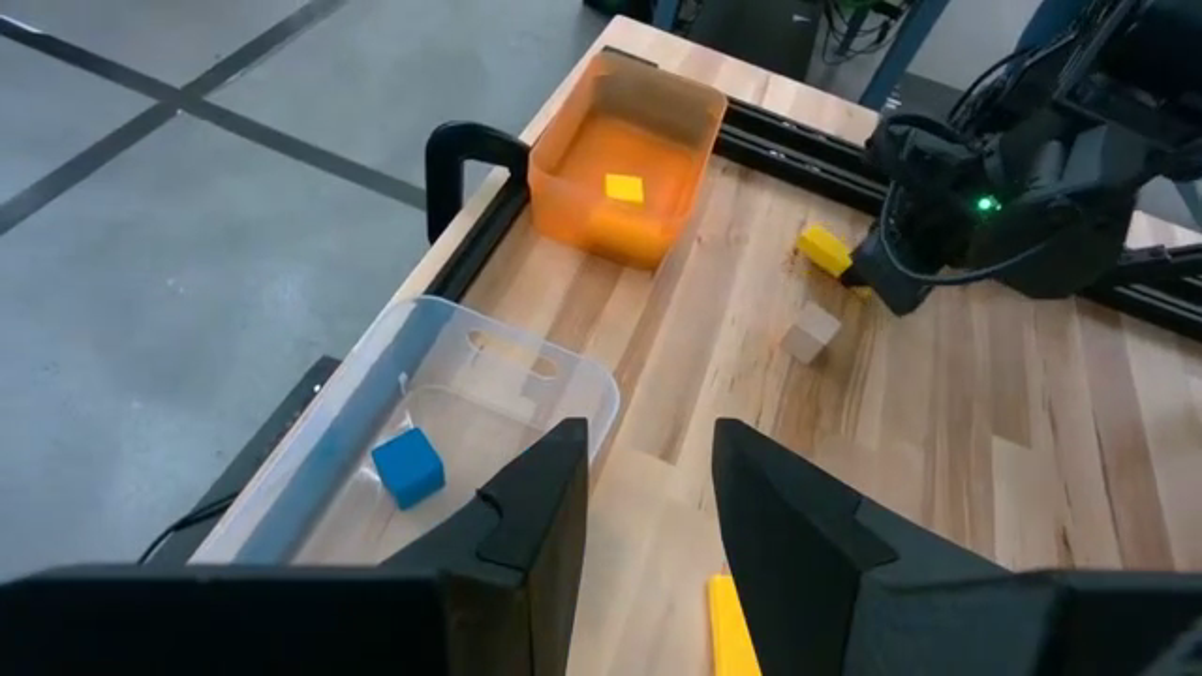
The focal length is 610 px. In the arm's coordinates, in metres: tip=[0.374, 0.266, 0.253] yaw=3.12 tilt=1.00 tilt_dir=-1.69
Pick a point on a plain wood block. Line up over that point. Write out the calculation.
Plain wood block: at (814, 333)
Spot straight below the gripper: below the picture
Offset right in the picture: about 0.179 m
Offset up in the picture: about 0.223 m
Picture right, in the arm's axes = (cos(yaw), sin(yaw)) = (cos(3.12), sin(3.12)) = (-1.000, 0.022)
Picture up, in the arm's axes = (-sin(yaw), cos(yaw)) = (-0.022, -1.000)
Move = offset right * picture right + offset up * picture up = 0.179 * (-1.000, 0.022) + 0.223 * (-0.022, -1.000) = (-0.184, -0.219) m
Target = tip + move = (0.374, 0.266) + (-0.184, -0.219) = (0.190, 0.047) m
Distance to move = sqrt((-0.184)^2 + (-0.219)^2) = 0.286 m
Lined up before the move (within 0.02 m)? 0.286 >= 0.02, so no
